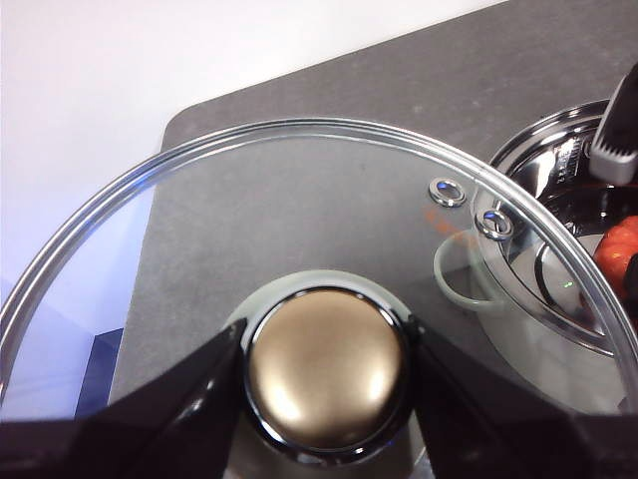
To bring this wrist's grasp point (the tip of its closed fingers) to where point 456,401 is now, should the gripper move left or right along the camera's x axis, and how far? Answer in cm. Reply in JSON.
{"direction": "right", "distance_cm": 2.6}

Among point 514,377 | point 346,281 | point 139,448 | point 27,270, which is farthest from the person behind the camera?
point 514,377

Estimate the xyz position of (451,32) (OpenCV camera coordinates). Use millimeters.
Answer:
(208, -346, 758)

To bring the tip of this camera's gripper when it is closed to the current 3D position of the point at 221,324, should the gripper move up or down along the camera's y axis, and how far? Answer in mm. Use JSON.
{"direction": "down", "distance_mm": 76}

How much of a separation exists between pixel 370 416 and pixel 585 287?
113 mm

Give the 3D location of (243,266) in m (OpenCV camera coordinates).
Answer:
(-0.108, 0.035, 0.592)

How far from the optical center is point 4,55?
2.435 ft

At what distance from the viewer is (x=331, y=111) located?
0.73 m

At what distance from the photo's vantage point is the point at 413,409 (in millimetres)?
113

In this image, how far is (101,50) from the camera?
2.477ft

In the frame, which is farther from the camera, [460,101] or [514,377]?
[460,101]

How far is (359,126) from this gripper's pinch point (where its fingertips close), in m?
0.10

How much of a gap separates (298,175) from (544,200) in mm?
353

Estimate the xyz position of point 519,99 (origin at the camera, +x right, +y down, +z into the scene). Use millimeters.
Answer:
(263, -191, 618)

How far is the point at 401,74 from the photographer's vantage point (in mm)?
732

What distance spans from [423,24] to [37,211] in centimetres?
89.4

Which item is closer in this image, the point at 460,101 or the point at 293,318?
the point at 293,318

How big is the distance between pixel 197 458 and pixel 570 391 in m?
0.34

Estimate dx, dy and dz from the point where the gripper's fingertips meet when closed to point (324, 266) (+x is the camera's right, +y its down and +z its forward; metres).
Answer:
(-0.002, 0.006, 0.419)

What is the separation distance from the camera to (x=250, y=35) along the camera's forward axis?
0.76 meters

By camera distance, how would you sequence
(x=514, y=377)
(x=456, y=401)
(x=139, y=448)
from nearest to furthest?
(x=139, y=448) < (x=456, y=401) < (x=514, y=377)

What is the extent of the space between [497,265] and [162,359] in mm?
405

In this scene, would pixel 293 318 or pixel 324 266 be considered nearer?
pixel 293 318

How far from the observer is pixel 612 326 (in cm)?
16.2

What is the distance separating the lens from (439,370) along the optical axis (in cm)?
9.9

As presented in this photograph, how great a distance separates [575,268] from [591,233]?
305 millimetres

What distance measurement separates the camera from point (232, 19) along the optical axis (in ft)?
2.42
